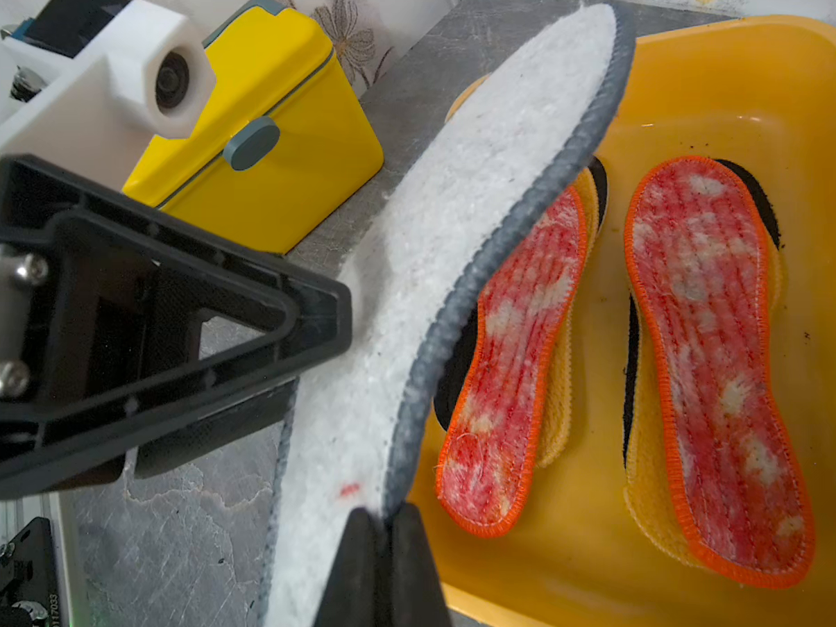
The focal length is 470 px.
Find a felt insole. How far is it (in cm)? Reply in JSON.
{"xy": [697, 243], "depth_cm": 28.2}
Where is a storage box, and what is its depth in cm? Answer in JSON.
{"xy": [281, 151], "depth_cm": 41.6}
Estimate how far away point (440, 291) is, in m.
0.106
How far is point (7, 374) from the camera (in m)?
0.081
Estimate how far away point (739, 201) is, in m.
0.289
